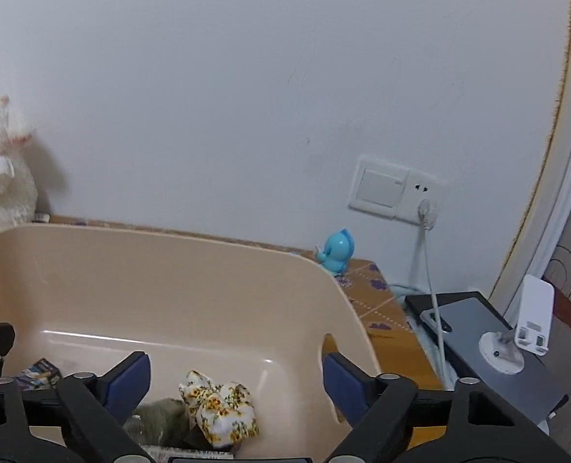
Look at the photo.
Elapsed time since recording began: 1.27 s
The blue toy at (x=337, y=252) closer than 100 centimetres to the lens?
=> Yes
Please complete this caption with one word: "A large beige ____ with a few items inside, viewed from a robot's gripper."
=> Bin
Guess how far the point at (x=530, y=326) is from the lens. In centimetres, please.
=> 44.3
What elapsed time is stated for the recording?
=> 1.27 s
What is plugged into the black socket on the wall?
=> The wall socket is white, not black, and a white plug with a cable is inserted into it.
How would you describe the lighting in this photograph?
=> Soft and fairly even
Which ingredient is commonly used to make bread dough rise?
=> Yeast
